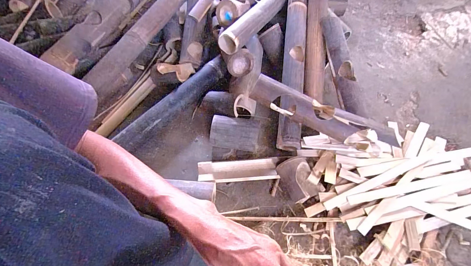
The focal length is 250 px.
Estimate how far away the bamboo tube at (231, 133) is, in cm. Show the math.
Edges: (210, 129), (258, 136)
True size ≈ 13.2 cm
Apparent size = √((258 - 210)² + (136 - 129)²) = 49 px
Depth = focal length × true size / apparent size = 250 × 13.2 / 49 = 67.3 cm
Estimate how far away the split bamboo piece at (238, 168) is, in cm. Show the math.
Edges: (198, 173), (275, 168)
True size ≈ 20.5 cm
Apparent size = √((275 - 198)² + (173 - 168)²) = 77 px
Depth = focal length × true size / apparent size = 250 × 20.5 / 77 = 66.6 cm
